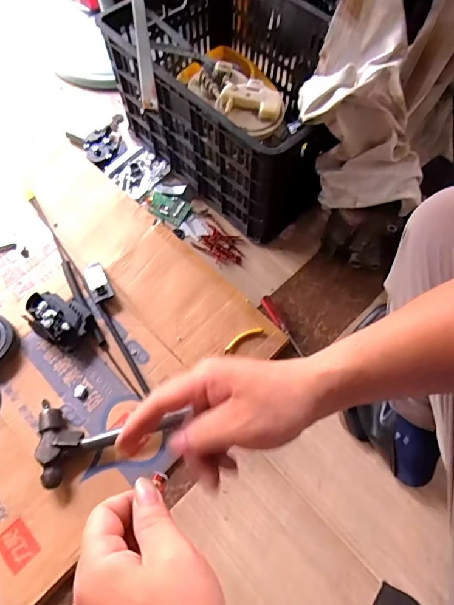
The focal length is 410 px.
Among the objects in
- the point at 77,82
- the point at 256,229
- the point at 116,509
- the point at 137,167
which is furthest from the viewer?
the point at 77,82

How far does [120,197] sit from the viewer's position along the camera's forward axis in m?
0.900

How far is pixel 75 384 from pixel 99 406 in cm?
6.3

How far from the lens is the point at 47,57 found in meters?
1.148

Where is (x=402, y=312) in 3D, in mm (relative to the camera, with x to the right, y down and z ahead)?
(138, 7, 327)

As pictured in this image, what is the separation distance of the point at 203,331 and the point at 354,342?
506 millimetres

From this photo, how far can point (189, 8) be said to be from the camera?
901 mm

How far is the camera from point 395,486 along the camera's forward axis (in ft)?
2.328

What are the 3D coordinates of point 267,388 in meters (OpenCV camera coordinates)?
(0.027, 0.057, 0.285)

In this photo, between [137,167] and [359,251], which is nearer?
[359,251]

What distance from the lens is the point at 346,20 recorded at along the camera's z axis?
0.706m

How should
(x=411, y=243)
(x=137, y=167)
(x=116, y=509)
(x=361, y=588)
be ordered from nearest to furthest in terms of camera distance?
(x=116, y=509) < (x=411, y=243) < (x=361, y=588) < (x=137, y=167)

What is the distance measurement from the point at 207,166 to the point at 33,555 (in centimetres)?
73.0

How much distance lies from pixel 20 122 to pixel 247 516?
1.088m

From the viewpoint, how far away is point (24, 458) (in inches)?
28.23

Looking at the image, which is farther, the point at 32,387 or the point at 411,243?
the point at 32,387

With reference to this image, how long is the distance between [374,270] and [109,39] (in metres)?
0.688

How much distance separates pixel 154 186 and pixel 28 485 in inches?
25.12

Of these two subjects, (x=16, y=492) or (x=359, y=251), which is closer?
(x=16, y=492)

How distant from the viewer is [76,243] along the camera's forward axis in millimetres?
879

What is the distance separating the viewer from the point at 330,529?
0.683m

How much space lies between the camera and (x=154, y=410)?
0.295 metres

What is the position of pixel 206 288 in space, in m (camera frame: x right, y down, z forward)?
(-0.041, -0.029, 0.813)
